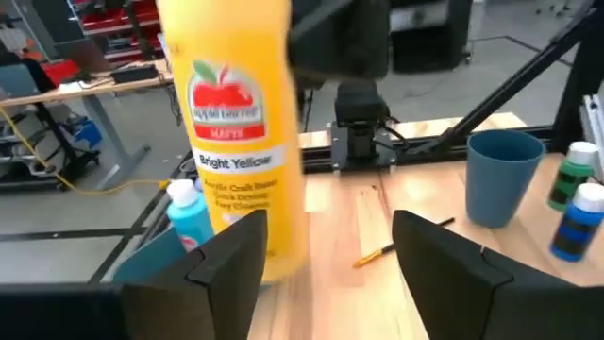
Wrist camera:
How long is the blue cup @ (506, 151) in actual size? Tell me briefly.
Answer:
Estimated 133 millimetres.
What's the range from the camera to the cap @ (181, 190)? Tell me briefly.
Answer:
Roughly 344 millimetres from the viewpoint.
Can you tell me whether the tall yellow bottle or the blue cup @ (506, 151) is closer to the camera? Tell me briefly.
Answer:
The tall yellow bottle, I think.
